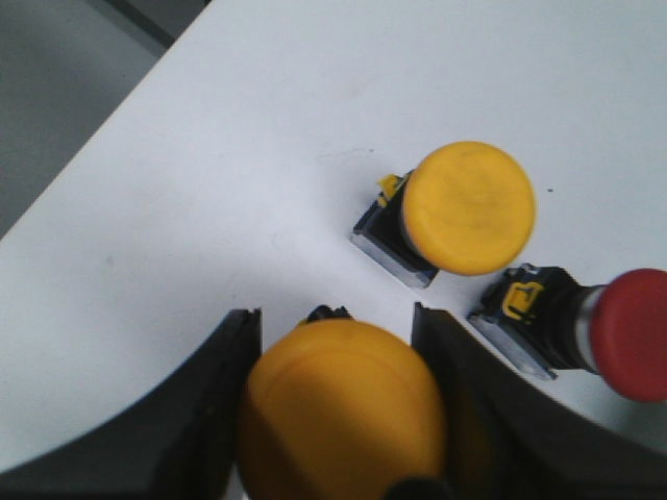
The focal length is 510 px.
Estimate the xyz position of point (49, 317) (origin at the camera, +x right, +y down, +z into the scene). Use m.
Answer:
(-0.104, 0.032, 0.190)

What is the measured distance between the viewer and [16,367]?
18.6cm

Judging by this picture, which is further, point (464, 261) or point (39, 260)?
point (39, 260)

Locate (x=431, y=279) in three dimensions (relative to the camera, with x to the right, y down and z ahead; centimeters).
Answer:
(3.8, 2.0, 19.8)

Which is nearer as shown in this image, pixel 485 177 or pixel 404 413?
pixel 404 413

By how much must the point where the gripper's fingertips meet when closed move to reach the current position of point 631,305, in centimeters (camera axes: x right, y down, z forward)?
(8.4, -1.1, 2.9)

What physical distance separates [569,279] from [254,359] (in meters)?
0.129

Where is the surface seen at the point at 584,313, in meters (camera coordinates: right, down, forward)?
(0.075, 0.025, 0.155)

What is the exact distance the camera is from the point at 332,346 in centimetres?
10.3

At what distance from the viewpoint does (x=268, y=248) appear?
206 millimetres

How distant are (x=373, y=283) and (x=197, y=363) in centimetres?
13.0

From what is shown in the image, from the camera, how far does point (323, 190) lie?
0.697 ft

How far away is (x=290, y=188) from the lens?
0.210 metres

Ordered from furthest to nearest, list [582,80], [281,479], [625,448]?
1. [582,80]
2. [281,479]
3. [625,448]

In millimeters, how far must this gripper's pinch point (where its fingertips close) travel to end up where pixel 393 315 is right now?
99

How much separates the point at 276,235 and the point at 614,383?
0.126m

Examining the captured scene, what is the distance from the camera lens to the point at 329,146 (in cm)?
21.5

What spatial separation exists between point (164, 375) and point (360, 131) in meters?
0.124

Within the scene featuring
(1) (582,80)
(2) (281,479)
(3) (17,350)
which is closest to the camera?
(2) (281,479)

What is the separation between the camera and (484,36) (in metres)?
0.232

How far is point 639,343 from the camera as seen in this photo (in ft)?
0.475

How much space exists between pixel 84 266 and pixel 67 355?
3.3cm

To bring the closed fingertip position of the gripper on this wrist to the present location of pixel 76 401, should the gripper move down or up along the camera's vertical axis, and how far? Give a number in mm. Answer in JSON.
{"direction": "down", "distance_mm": 30}

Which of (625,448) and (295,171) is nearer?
(625,448)

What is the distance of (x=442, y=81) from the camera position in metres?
0.227

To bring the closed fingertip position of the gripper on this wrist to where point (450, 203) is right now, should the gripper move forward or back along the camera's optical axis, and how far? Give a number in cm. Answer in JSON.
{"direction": "forward", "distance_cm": 2.4}

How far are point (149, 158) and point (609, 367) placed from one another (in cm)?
17.2
